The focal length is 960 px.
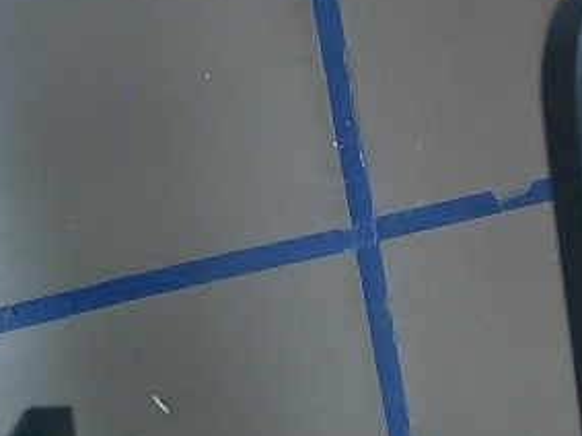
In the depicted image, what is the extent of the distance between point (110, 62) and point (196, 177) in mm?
54

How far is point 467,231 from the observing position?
1.281 feet

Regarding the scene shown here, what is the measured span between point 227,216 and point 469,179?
0.322ft

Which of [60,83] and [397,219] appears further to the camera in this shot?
[397,219]

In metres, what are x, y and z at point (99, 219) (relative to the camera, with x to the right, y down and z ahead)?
(-0.073, 0.000, 0.367)

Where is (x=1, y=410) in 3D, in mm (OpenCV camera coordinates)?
(-113, 75, 379)

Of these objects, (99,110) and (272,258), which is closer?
(99,110)

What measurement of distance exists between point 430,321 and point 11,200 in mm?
174

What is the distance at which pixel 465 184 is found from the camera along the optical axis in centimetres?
38.5

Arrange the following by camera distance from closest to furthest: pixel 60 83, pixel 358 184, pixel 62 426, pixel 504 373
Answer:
pixel 62 426 < pixel 60 83 < pixel 358 184 < pixel 504 373

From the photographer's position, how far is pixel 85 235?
36.7 centimetres

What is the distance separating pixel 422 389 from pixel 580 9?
29.1 centimetres

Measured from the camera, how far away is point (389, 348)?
1.305 ft

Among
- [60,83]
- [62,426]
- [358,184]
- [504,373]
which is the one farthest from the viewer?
[504,373]

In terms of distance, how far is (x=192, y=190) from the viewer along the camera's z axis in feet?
1.212

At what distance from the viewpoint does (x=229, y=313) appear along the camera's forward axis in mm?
384

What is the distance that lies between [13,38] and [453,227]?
0.605 feet

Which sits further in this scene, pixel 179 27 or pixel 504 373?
pixel 504 373

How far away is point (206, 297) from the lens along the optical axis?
38.0 cm

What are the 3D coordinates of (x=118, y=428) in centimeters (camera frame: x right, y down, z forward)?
(-6.9, 8.5, 38.8)

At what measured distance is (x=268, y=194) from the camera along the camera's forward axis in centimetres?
37.4

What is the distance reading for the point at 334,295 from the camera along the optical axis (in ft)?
1.274
